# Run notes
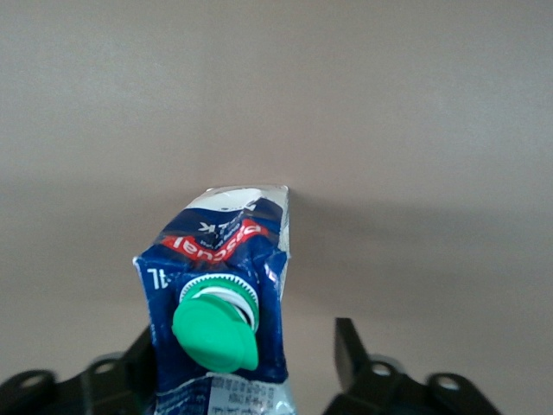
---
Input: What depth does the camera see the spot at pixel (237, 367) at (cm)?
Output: 12.1
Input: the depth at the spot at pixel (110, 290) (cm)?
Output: 32.4
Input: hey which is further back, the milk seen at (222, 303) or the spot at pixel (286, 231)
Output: spot at pixel (286, 231)
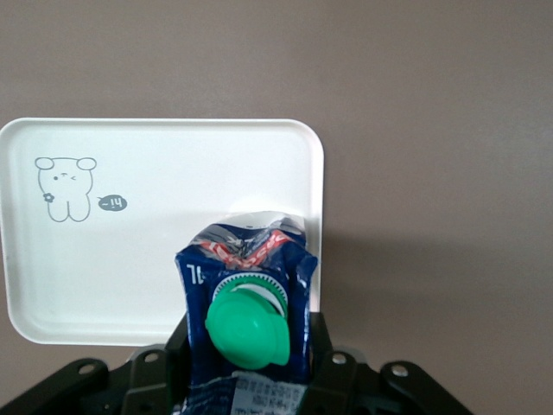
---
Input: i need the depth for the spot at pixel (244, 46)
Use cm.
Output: 30.7
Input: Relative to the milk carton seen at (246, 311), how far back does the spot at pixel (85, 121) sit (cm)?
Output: 19.4
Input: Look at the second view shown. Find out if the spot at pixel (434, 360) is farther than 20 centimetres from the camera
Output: yes
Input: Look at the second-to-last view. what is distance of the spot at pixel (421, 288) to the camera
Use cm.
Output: 32.5
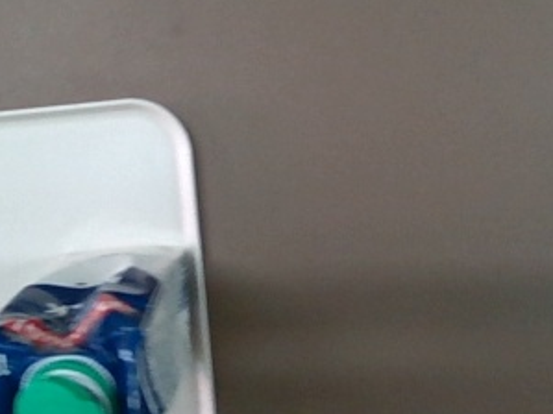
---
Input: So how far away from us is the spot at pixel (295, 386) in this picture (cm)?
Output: 42.9
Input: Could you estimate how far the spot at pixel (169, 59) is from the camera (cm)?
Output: 40.8
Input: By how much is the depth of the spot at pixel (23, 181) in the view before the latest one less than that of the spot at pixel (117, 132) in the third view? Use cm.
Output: 8.3
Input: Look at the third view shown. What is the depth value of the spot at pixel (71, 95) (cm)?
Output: 40.5
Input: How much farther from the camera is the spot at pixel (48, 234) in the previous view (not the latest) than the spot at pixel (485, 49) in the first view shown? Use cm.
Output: 4.8
